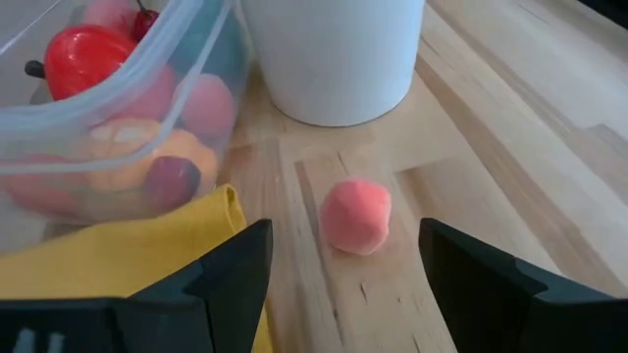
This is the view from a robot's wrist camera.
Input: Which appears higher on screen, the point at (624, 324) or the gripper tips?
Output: the gripper tips
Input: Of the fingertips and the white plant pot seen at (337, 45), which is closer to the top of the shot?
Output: the white plant pot seen at (337, 45)
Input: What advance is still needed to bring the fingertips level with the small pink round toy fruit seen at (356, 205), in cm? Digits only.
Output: 1.9
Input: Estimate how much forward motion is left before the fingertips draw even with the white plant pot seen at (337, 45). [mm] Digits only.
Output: 58
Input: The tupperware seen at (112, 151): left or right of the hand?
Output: left
